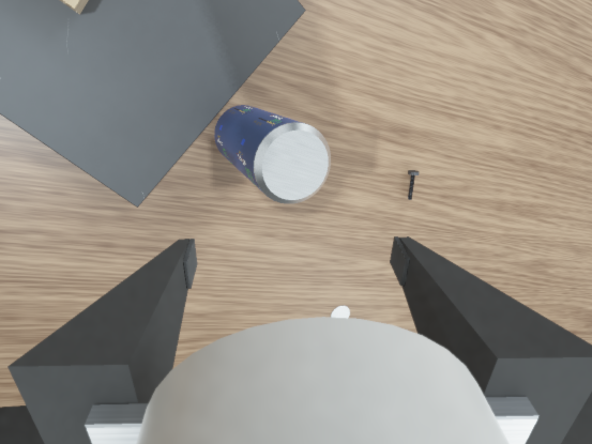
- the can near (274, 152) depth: 9.5 inches.
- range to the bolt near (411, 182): 17.7 inches.
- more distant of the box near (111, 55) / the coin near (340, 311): The coin.
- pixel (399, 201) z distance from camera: 18.2 inches.
